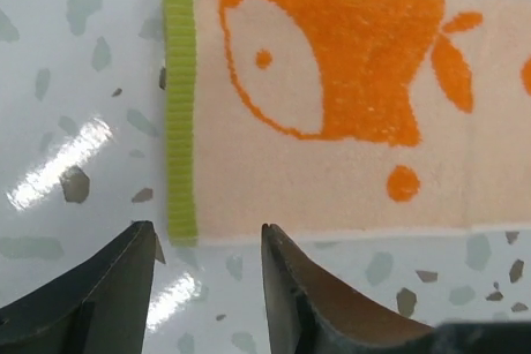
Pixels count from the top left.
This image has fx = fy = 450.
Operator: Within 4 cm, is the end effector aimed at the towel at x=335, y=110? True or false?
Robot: false
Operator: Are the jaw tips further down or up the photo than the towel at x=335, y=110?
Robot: down
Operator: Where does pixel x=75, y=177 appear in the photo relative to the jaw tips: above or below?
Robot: above
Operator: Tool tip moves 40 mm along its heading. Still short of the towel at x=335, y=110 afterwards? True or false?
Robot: true
